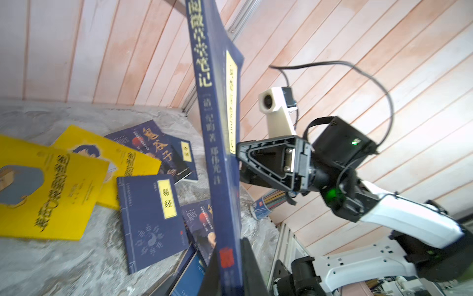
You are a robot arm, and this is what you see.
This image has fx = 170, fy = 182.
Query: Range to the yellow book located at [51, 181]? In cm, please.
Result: 28.7 cm.
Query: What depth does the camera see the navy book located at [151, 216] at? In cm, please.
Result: 37.5 cm.
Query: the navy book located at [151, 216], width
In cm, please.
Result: 12.7 cm.
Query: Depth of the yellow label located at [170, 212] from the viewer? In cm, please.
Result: 40.8 cm.
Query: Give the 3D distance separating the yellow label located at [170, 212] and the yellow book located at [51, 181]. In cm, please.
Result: 22.1 cm.
